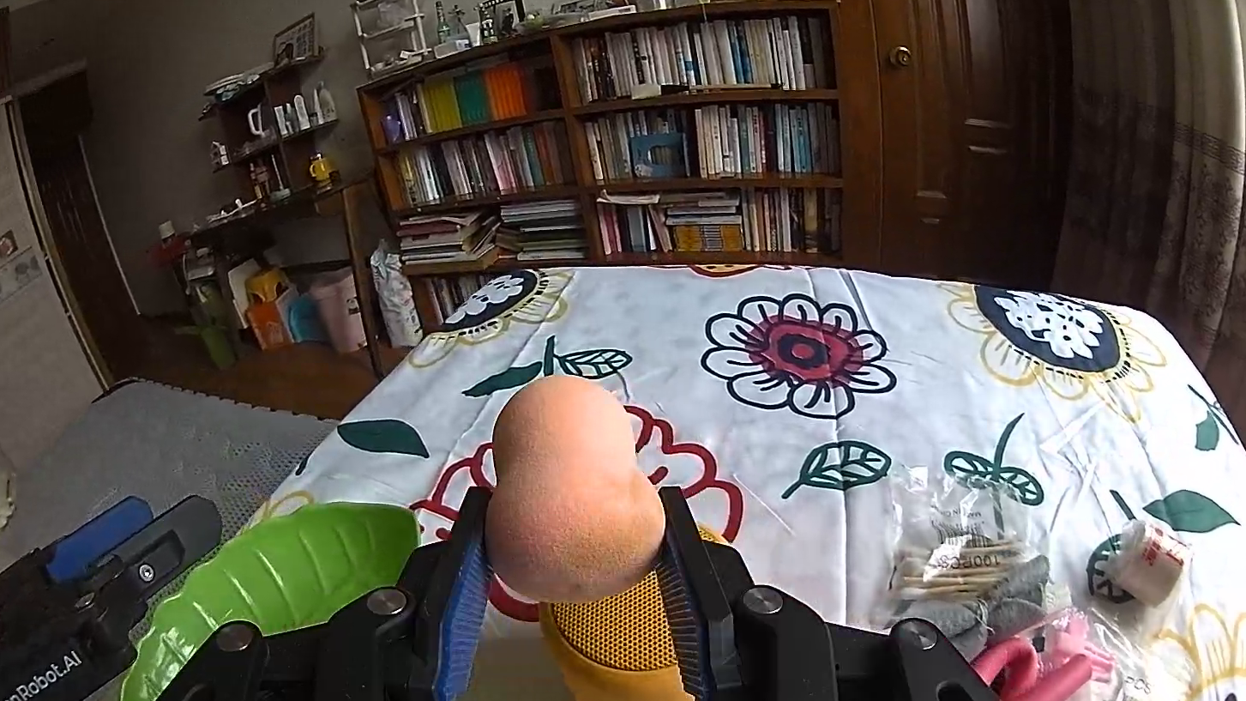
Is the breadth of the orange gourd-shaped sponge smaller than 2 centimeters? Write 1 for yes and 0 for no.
0

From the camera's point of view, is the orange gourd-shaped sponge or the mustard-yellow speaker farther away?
The mustard-yellow speaker

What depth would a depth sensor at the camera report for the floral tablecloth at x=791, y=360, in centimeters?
36.7 centimeters

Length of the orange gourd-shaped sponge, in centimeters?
4.9 centimeters

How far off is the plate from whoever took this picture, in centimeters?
25.4 centimeters

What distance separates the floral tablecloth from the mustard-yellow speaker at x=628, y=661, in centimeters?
28.5 centimeters

